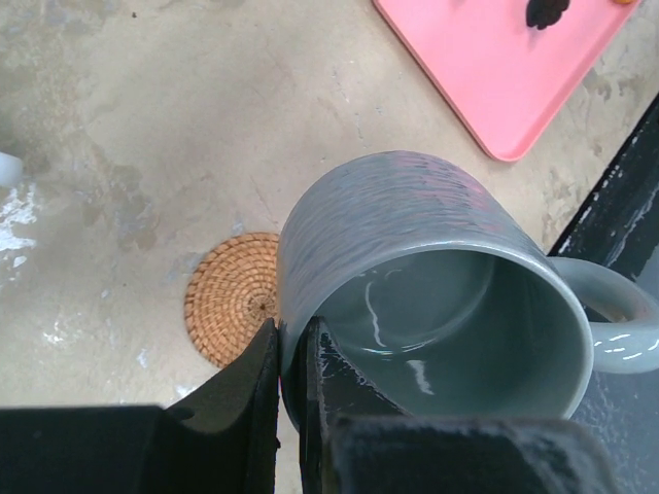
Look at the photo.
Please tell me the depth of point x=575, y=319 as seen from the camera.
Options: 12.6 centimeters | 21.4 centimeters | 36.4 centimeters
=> 12.6 centimeters
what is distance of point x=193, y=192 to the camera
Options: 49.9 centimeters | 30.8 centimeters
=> 30.8 centimeters
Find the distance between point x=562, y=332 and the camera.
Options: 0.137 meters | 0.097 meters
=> 0.137 meters
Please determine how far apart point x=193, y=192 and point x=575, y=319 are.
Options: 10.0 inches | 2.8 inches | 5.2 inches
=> 10.0 inches
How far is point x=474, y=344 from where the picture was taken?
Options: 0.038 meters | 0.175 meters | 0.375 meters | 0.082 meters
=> 0.175 meters
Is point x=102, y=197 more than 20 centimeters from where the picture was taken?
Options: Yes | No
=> Yes
